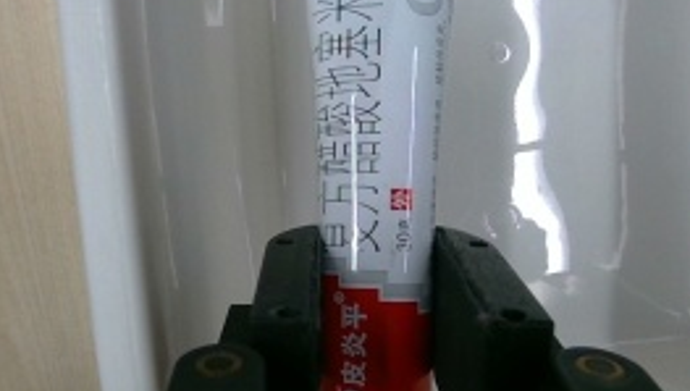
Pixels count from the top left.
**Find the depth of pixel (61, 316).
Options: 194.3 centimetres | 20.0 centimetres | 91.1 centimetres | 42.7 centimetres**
20.0 centimetres

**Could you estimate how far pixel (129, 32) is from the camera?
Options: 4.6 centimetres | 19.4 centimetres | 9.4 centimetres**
19.4 centimetres

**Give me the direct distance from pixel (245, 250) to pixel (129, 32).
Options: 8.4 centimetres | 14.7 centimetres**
8.4 centimetres

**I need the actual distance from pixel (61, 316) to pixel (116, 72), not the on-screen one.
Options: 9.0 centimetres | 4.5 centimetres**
9.0 centimetres

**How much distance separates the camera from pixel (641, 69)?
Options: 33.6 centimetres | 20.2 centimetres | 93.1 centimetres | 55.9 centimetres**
20.2 centimetres

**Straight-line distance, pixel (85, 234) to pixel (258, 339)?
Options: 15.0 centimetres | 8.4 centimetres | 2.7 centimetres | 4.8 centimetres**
15.0 centimetres

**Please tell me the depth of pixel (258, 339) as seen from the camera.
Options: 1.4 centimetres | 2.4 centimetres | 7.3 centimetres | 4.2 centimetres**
7.3 centimetres

